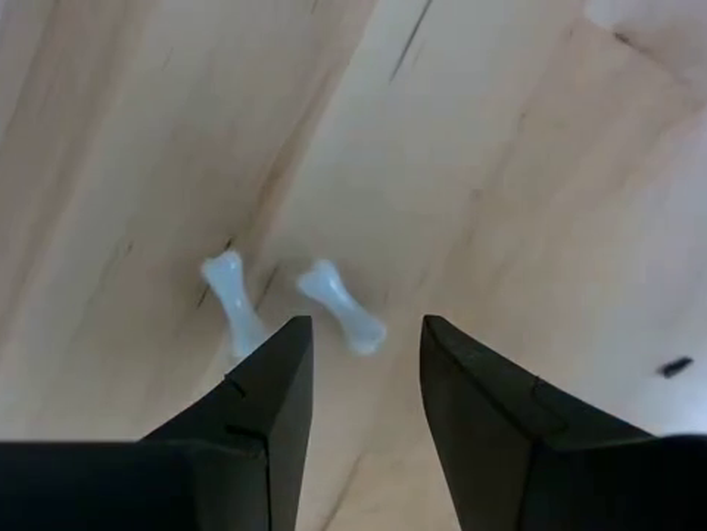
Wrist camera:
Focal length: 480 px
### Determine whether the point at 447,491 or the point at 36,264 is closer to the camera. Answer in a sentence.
Depth-wise, of the point at 447,491 and the point at 36,264, the nearer is the point at 36,264.

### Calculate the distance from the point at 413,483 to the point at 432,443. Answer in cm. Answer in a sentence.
Between the point at 413,483 and the point at 432,443, the distance is 1 centimeter.

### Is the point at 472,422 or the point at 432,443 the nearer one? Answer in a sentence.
Of the point at 472,422 and the point at 432,443, the lower depth value goes to the point at 472,422.

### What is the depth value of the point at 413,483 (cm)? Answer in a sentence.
Along the camera's viewing axis, the point at 413,483 is 13 centimeters out.

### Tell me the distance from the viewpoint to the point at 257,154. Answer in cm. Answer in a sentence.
From the lens, the point at 257,154 is about 11 centimeters away.

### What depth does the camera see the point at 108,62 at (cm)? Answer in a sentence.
The point at 108,62 has a depth from the camera of 10 centimeters.

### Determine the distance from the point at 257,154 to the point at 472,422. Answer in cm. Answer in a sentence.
The vector from the point at 257,154 to the point at 472,422 has a length of 7 centimeters.

